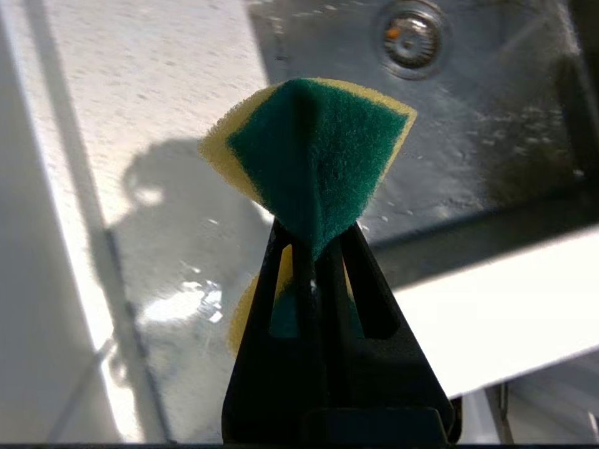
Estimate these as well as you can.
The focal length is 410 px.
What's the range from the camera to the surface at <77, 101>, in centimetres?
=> Somewhere near 30.6 centimetres.
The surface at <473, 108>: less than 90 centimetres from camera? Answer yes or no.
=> yes
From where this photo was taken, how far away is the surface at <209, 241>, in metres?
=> 0.320 metres from the camera.
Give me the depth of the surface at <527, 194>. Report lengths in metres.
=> 0.609 metres.
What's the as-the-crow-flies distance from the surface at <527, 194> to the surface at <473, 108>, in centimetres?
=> Just about 15.0 centimetres.
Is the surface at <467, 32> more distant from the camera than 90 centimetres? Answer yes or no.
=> no
